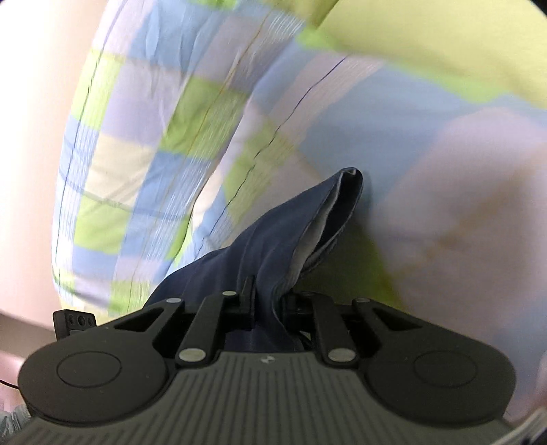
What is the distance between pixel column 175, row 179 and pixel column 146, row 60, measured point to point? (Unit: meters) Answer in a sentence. Pixel column 175, row 179 and pixel column 146, row 60 sit about 0.298 m from each other.
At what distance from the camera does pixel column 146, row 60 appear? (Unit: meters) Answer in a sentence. From the lens, pixel column 146, row 60 is about 0.403 m away.
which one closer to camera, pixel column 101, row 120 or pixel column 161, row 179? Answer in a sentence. Comparing pixel column 101, row 120 and pixel column 161, row 179, the smaller distance from the camera belongs to pixel column 101, row 120.
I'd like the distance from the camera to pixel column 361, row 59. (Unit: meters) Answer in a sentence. From where the picture was taken, pixel column 361, row 59 is about 0.287 m away.
